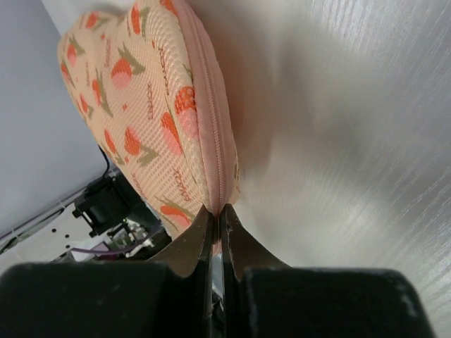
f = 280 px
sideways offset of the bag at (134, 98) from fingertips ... 0.06 m to the left.
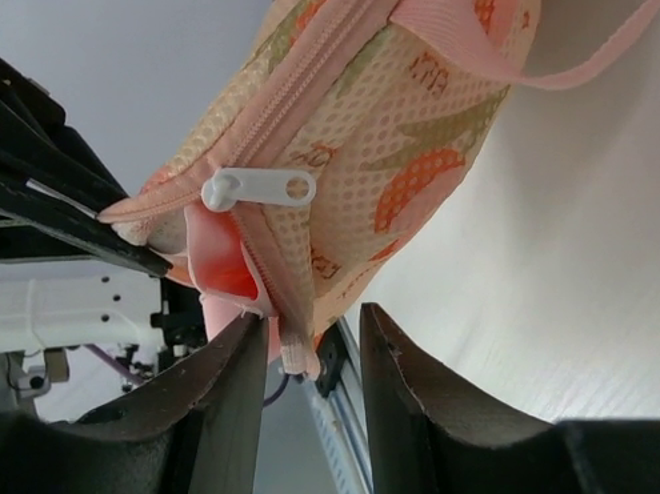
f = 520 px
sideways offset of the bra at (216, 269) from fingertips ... 0.02 m to the left.
